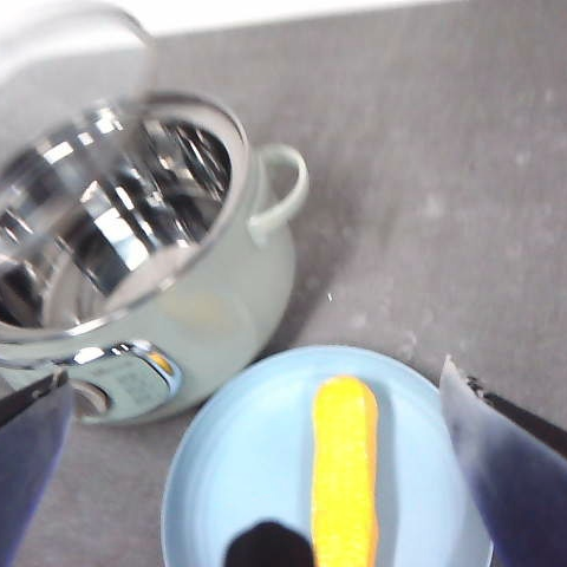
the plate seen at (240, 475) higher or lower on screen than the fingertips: Lower
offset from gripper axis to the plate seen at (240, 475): Left: 1.4 cm, down: 18.1 cm
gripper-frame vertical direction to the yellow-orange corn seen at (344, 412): Down
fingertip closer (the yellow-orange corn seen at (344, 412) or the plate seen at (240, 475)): The yellow-orange corn
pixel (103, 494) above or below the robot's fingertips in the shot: Below
